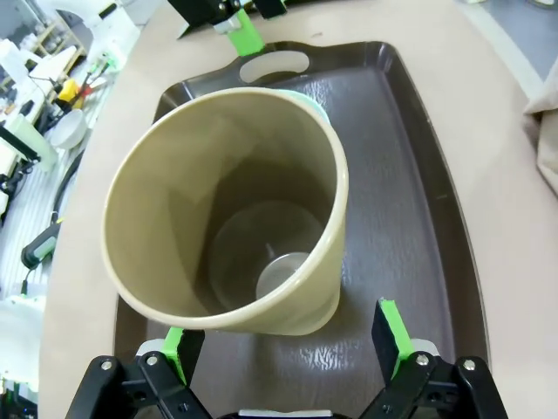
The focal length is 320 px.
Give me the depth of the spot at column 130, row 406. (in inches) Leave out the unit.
3.3
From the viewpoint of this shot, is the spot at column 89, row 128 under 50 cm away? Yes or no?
No
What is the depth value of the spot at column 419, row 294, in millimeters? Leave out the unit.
214
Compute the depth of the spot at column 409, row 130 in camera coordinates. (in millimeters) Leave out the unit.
271
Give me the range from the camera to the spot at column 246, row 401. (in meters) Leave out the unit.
0.209
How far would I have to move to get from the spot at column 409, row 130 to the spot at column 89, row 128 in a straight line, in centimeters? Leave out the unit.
74.2
